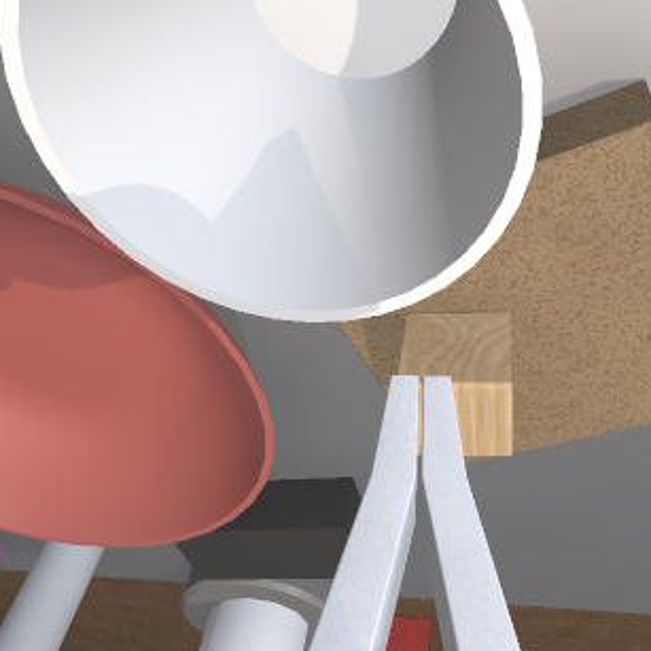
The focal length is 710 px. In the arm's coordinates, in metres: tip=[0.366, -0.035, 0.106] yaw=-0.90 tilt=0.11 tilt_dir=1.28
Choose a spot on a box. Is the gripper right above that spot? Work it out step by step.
Box: pixel (586, 285)
Spot straight below the gripper: (433, 273)
Error right in the picture ≈ 0.043 m
Error up in the picture ≈ -0.047 m
Picture right, in the arm's axes = (cos(yaw), sin(yaw)) = (cos(-0.90), sin(-0.90)) = (0.622, -0.783)
Picture up, in the arm's axes = (-sin(yaw), cos(yaw)) = (0.783, 0.622)
Move = error right · picture right + error up · picture up = 0.043 · (0.622, -0.783) + (-0.047) · (0.783, 0.622) = (-0.010, -0.063) m
Goal = tip + move = (0.366, -0.035) + (-0.010, -0.063) = (0.356, -0.098) m
Length of the move = √((-0.010)² + (-0.063)²) = 0.064 m
Lined up (within 0.02 m)? 0.064 ≥ 0.02, so no
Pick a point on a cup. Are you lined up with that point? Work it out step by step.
Cup: pixel (278, 104)
Spot straight below the gripper: (433, 273)
Error right in the picture ≈ -0.043 m
Error up in the picture ≈ 0.005 m
Picture right, in the arm's axes = (cos(yaw), sin(yaw)) = (cos(-0.90), sin(-0.90)) = (0.622, -0.783)
Picture up, in the arm's axes = (-sin(yaw), cos(yaw)) = (0.783, 0.622)
Move = error right · picture right + error up · picture up = -0.043 · (0.622, -0.783) + 0.005 · (0.783, 0.622) = (-0.023, 0.037) m
Goal = tip + move = (0.366, -0.035) + (-0.023, 0.037) = (0.343, 0.002) m
Length of the move = √((-0.023)² + 0.037²) = 0.044 m
Lined up (within 0.02 m)? 0.044 ≥ 0.02, so no
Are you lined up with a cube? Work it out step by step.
Cube: pixel (471, 370)
Spot straight below the gripper: (433, 273)
Error right in the picture ≈ 0.010 m
Error up in the picture ≈ -0.060 m
Picture right, in the arm's axes = (cos(yaw), sin(yaw)) = (cos(-0.90), sin(-0.90)) = (0.622, -0.783)
Picture up, in the arm's axes = (-sin(yaw), cos(yaw)) = (0.783, 0.622)
Move = error right · picture right + error up · picture up = 0.010 · (0.622, -0.783) + (-0.060) · (0.783, 0.622) = (-0.041, -0.045) m
Goal = tip + move = (0.366, -0.035) + (-0.041, -0.045) = (0.325, -0.080) m
Length of the move = √((-0.041)² + (-0.045)²) = 0.061 m
Lined up (within 0.02 m)? 0.061 ≥ 0.02, so no
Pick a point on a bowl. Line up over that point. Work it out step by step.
Bowl: pixel (51, 372)
Spot straight below the gripper: (433, 273)
Error right in the picture ≈ -0.158 m
Error up in the picture ≈ -0.125 m
Picture right, in the arm's axes = (cos(yaw), sin(yaw)) = (cos(-0.90), sin(-0.90)) = (0.622, -0.783)
Picture up, in the arm's axes = (-sin(yaw), cos(yaw)) = (0.783, 0.622)
Move = error right · picture right + error up · picture up = -0.158 · (0.622, -0.783) + (-0.125) · (0.783, 0.622) = (-0.196, 0.046) m
Goal = tip + move = (0.366, -0.035) + (-0.196, 0.046) = (0.170, 0.011) m
Length of the move = √((-0.196)² + 0.046²) = 0.201 m
Already lined up (within 0.02 m)? 0.201 ≥ 0.02, so no
